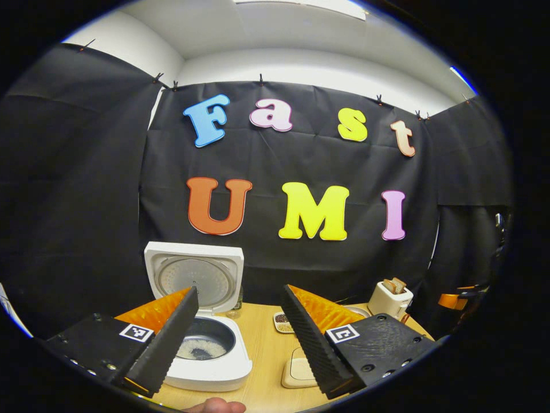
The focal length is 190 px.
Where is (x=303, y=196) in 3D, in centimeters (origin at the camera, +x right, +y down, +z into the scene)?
(13.0, -5.1, 81.0)

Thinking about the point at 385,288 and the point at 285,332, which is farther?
the point at 385,288

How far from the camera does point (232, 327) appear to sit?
14.07 inches

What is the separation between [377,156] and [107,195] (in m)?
1.265

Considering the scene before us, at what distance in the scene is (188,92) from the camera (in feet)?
2.554

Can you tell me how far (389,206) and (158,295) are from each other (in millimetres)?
998

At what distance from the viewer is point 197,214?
2.545 feet

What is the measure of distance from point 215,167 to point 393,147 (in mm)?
959

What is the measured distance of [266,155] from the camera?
2.695ft

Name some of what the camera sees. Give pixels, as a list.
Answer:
- white rice cooker (203, 361)

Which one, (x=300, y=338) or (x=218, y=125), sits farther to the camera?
(x=218, y=125)

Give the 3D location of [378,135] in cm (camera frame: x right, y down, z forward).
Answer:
(58.5, -43.0, 81.4)

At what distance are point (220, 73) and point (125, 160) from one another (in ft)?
2.719

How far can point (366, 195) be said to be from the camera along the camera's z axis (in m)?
0.799

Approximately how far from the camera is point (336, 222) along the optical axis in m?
0.799

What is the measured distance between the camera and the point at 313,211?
80.4cm

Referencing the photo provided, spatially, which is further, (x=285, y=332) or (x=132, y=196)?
(x=132, y=196)

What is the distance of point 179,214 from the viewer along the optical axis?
0.769m
